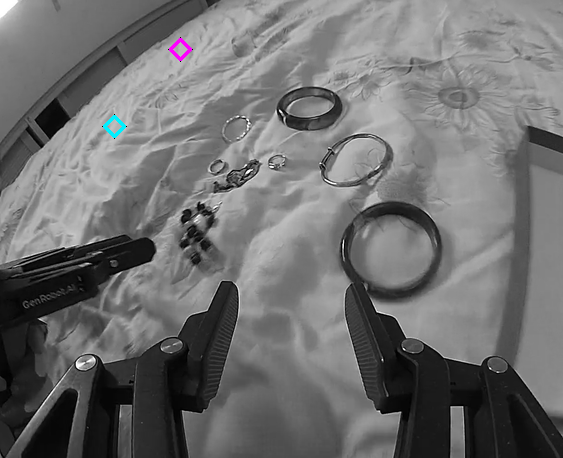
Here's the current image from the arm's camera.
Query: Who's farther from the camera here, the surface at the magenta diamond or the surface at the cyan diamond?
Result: the surface at the magenta diamond
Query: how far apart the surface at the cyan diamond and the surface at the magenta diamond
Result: approx. 387 millimetres
